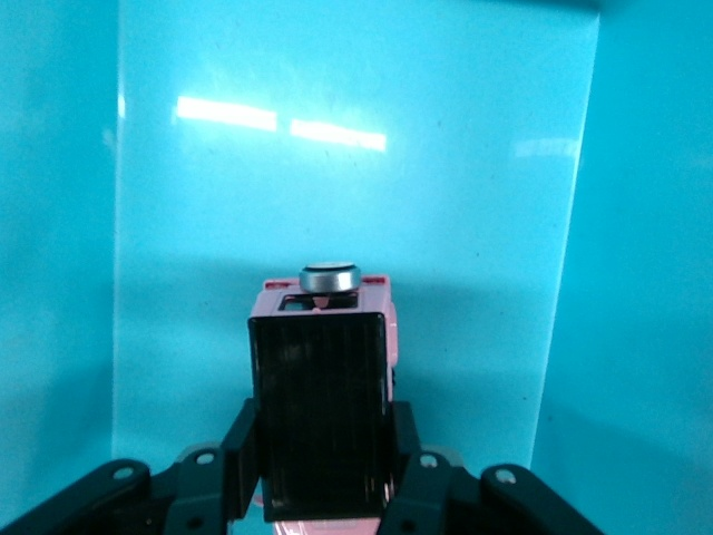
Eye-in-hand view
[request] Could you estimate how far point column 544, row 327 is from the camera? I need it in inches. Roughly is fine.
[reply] Around 9 inches
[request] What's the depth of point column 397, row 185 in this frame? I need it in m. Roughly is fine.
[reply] Around 0.20 metres
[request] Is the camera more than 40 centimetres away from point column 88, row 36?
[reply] No
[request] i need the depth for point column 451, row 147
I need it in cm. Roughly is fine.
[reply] Around 20 centimetres
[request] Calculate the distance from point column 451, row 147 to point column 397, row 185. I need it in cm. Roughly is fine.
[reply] Around 3 centimetres
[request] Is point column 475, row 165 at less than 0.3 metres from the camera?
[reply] Yes
